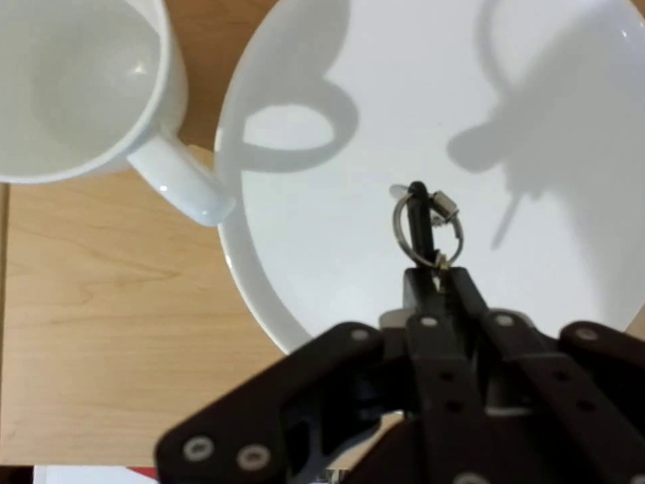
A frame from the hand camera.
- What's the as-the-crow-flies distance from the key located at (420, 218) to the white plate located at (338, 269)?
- 107 mm
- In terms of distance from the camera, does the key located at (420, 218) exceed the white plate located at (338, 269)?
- Nope
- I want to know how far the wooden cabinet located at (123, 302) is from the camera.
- 266 mm
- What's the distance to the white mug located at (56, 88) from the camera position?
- 249 mm
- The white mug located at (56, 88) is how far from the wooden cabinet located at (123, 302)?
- 111 mm
